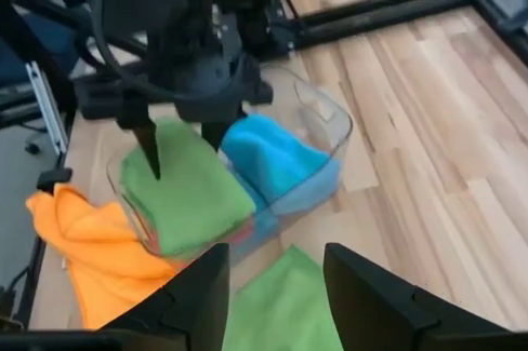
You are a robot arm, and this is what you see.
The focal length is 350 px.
left or right for the folded green towel at column 185, row 200
Tell me briefly.
Answer: Left.
How far left or right of the fingertips is the tray at column 333, row 113? [centimeters] Tell me briefly.
Answer: Something like 11.5 centimetres to the right.
How much more forward travel do the fingers need to be level with the folded green towel at column 185, row 200? [centimeters] Tell me briefly.
Answer: Roughly 24.8 centimetres.
